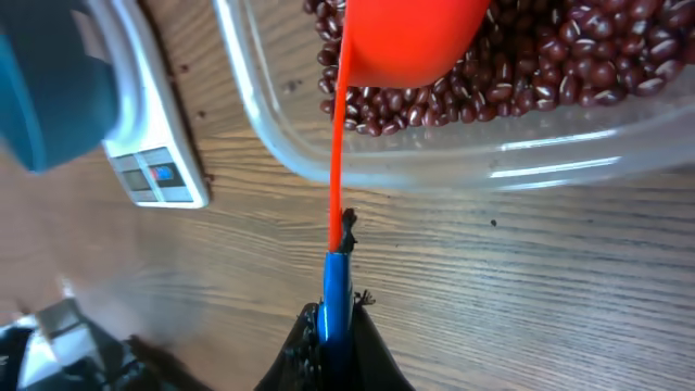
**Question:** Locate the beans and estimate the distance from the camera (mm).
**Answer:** (544, 54), 114 millimetres

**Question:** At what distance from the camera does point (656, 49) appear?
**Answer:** 94 millimetres or so.

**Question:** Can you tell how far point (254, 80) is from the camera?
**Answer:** 141 millimetres, roughly.

